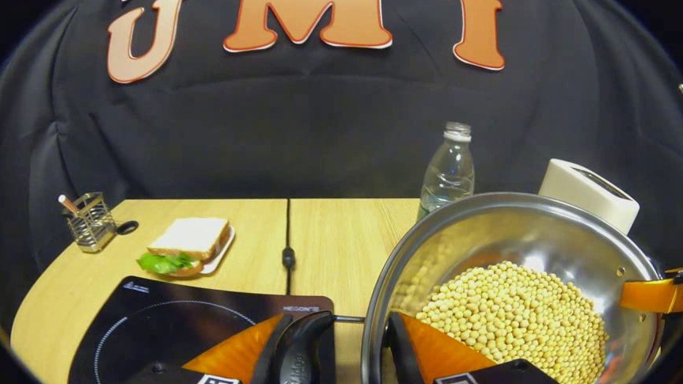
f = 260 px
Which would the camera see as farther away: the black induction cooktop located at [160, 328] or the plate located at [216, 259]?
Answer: plate
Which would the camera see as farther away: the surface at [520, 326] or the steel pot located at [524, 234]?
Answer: steel pot located at [524, 234]
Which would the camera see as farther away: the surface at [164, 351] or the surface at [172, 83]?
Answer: surface at [172, 83]
